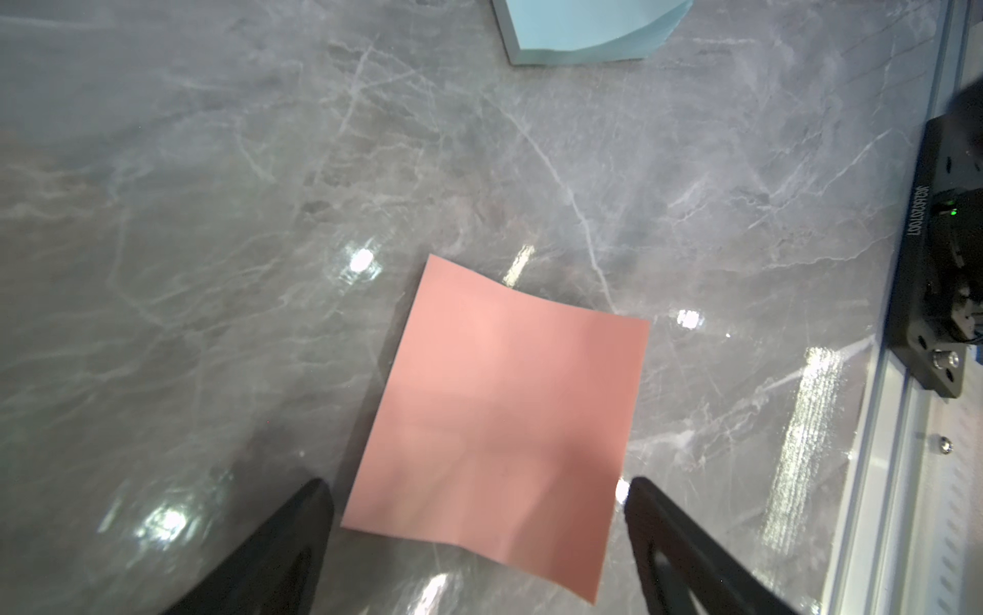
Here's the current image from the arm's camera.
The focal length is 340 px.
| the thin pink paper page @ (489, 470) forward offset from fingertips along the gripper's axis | 14 millimeters |
